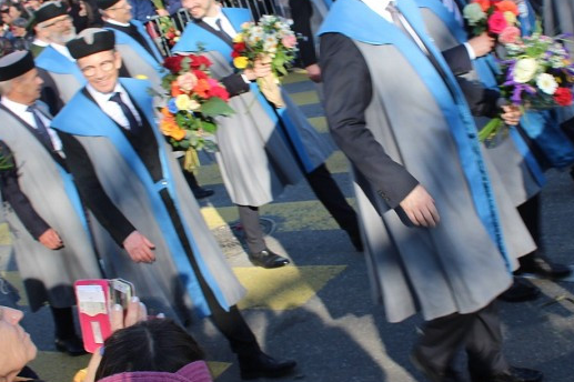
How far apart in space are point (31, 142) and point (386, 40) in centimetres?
288

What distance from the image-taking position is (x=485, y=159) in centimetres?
423

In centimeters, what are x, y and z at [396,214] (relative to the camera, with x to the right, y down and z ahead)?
(48, 10, 410)

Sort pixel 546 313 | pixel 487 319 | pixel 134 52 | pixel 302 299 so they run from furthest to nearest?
pixel 134 52 → pixel 302 299 → pixel 546 313 → pixel 487 319

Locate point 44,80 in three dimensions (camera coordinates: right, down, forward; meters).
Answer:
(-1.95, -0.90, 7.69)

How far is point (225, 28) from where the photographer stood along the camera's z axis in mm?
6896

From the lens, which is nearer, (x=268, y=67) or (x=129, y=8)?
(x=268, y=67)

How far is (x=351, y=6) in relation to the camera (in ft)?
13.3

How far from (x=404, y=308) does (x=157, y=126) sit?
1.91 metres

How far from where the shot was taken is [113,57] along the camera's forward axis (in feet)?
16.7

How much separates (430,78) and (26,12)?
17.2 m

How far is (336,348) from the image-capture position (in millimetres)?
5450

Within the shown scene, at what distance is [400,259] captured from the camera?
4.20 metres

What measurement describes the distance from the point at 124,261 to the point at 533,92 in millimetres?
2477

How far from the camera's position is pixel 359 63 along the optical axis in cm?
398

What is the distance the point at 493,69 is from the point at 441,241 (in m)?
1.46

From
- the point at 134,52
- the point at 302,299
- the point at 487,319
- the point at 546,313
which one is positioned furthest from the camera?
the point at 134,52

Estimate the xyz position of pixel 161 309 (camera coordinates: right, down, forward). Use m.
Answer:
(-0.69, 0.65, 5.29)

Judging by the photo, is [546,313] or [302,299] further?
[302,299]

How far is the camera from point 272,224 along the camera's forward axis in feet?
25.9

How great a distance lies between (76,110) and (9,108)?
3.86ft

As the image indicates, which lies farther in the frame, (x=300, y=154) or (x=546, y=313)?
(x=300, y=154)

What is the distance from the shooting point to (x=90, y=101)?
5.08 meters
